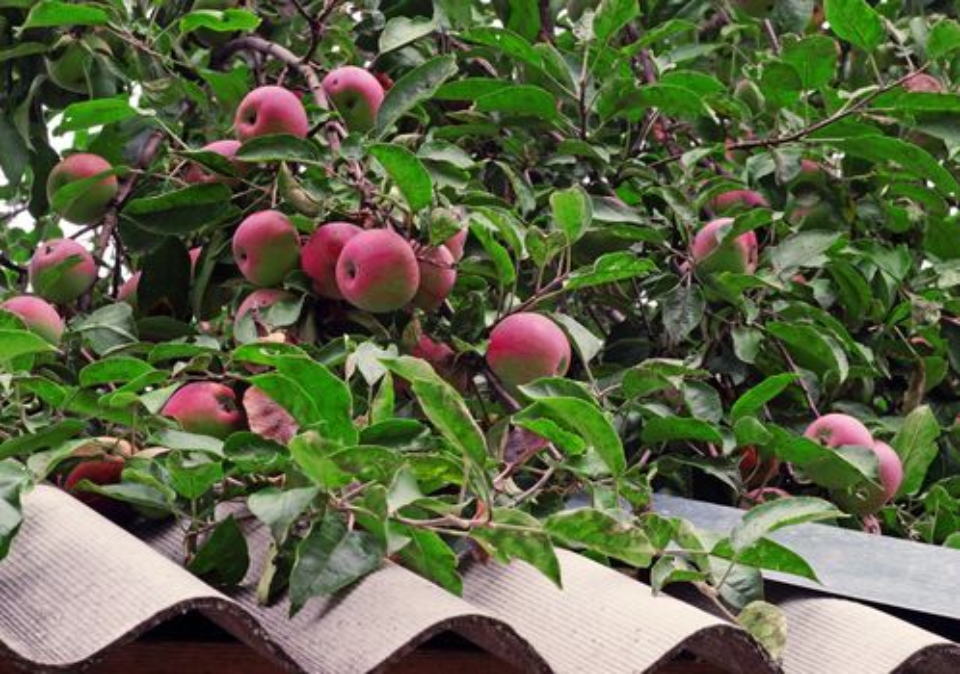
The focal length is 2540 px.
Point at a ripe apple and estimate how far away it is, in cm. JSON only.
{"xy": [378, 272], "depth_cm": 194.5}
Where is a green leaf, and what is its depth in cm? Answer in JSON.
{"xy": [182, 208], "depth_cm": 209.8}
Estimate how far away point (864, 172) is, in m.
2.515
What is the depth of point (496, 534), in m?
1.646
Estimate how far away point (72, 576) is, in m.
1.561
